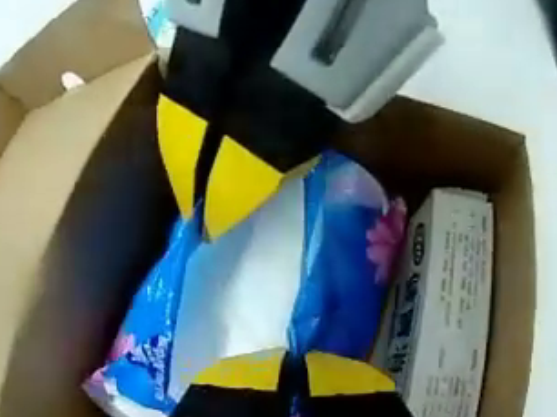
[request] What distance is pixel x=2, y=184 from the camera at?
[reply] 172 millimetres.
[request] How much distance lies between pixel x=197, y=343 and pixel x=2, y=184, point to point?
[reply] 146 millimetres.
[request] What's the distance between pixel x=139, y=31 and pixel x=204, y=212?
[reply] 83 millimetres.
[request] Given pixel x=308, y=99 and pixel x=197, y=343, return the one closer to the camera.
[reply] Pixel x=308, y=99.
[request] Depth reading at pixel x=548, y=22?
[reply] 672 millimetres.
[request] Tell me whether pixel x=15, y=90 is closer to the camera than pixel x=204, y=212. Yes or no?
[reply] No.
[request] the camera and pixel x=139, y=31 less than 71 millimetres apart? Yes or no?
[reply] No.
